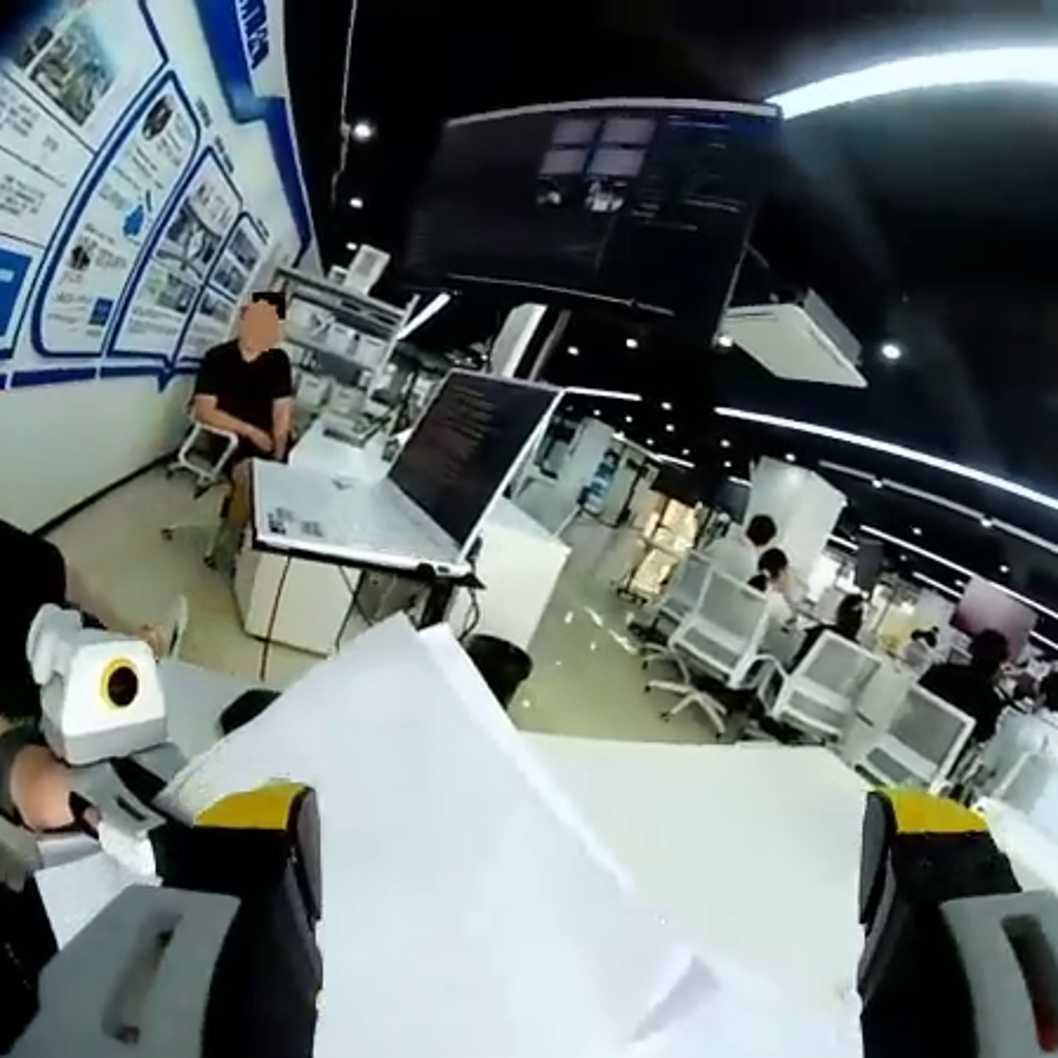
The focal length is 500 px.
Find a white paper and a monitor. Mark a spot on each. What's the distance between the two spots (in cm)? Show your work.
White paper: at (498, 971), depth ≈ 14.2 cm
Monitor: at (472, 441), depth ≈ 64.0 cm
Difference in the image plane ≈ 35.0 cm
Depth difference = 64.0 − 14.2 = 49.8 cm
Distance = √(difference in the image plane² + depth difference²) = √(35.0² + 49.8²) = 60.9 cm
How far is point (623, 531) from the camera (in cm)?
500.1
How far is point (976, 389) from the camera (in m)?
2.511
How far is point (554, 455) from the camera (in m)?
5.042
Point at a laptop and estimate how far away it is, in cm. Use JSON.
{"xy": [413, 519], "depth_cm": 65.1}
